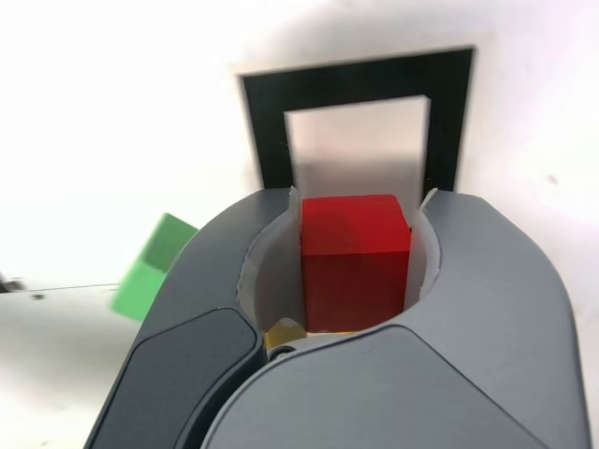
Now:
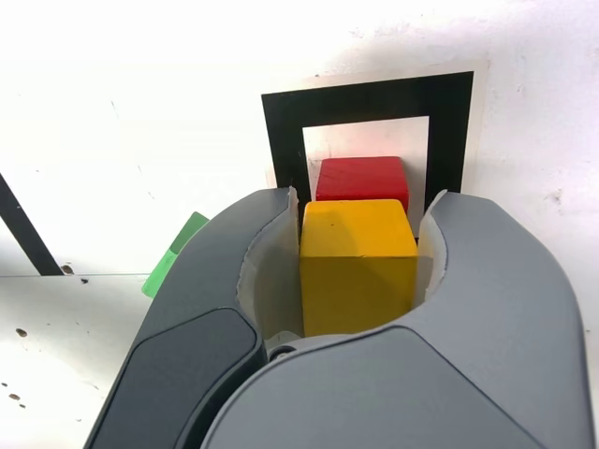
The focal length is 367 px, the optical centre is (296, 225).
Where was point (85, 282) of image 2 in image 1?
[39, 297]
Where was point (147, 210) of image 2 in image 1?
[106, 214]
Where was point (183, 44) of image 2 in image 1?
[137, 16]
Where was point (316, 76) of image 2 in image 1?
[297, 51]
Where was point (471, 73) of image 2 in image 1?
[471, 48]
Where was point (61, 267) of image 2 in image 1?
[5, 283]
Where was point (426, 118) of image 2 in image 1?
[423, 100]
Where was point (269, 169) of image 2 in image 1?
[246, 162]
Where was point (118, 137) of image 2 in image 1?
[64, 131]
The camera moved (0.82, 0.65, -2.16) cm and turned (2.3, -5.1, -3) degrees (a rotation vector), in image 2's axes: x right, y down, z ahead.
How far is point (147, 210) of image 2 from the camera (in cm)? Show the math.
Match in image 1: (106, 214)
Lens distortion: small
Without the rotation = (106, 214) rotated by (-2.3, 5.1, 3) degrees = (146, 220)
Disparity in y = 220 − 210 = 10 px
Pixels from centre = 220 − 225 = -5 px
Depth = (focal length × move down − pixels from centre × move ahead) / disparity = (367 × 0.65 − (-5) × (-2.16)) / 10 = (238.55 − 10.8) / 10 = 227.75 / 10 = 22.8 cm
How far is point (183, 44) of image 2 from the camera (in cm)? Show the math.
Match in image 1: (137, 16)
Lens distortion: small
Without the rotation = (137, 16) rotated by (-2.3, 5.1, 3) degrees = (187, 35)
Disparity in y = 35 − 44 = -9 px, too small to triangulate
Depth by eye ≈ 16.9 cm
